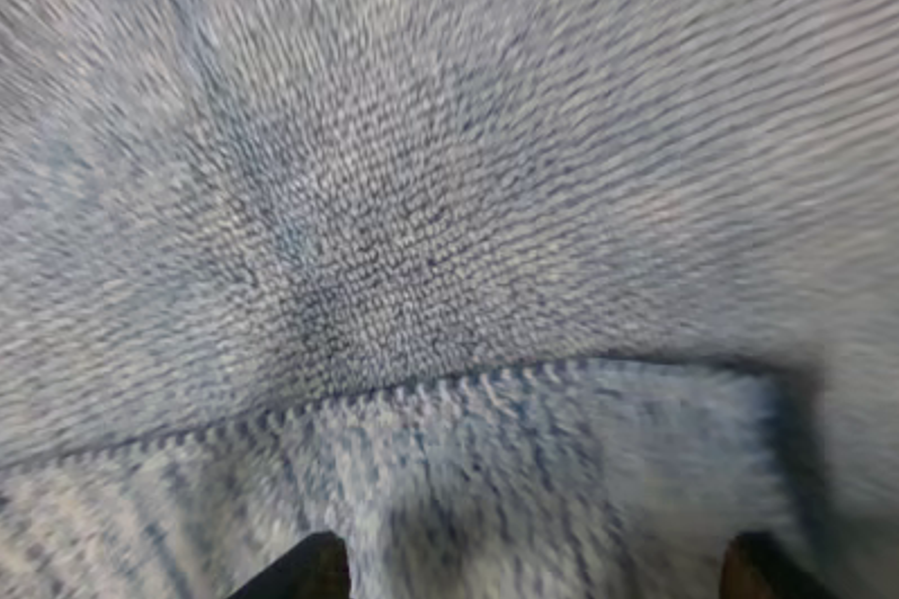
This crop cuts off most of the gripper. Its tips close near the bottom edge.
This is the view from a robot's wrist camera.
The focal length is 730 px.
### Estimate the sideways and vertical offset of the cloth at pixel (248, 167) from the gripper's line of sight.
left 3.9 centimetres / up 4.9 centimetres

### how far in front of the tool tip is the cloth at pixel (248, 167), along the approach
3.0 centimetres

